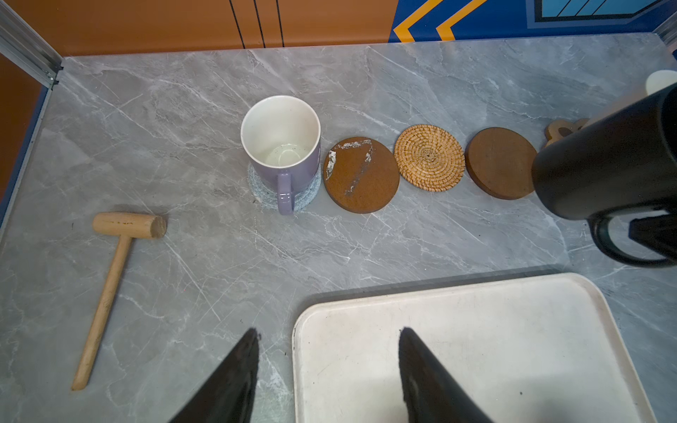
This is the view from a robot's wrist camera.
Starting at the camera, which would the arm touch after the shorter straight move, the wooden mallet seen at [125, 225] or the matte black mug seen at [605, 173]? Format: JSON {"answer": "the matte black mug"}
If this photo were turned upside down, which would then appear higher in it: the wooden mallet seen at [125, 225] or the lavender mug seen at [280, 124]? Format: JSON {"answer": "the wooden mallet"}
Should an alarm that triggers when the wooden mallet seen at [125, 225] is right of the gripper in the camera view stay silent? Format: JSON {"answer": "yes"}
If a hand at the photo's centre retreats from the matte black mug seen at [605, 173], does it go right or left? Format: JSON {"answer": "left"}
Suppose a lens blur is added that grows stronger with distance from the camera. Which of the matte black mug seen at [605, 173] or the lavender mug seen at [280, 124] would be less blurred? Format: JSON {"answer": "the matte black mug"}
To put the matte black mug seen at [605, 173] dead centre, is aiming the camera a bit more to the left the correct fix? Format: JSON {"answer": "no"}
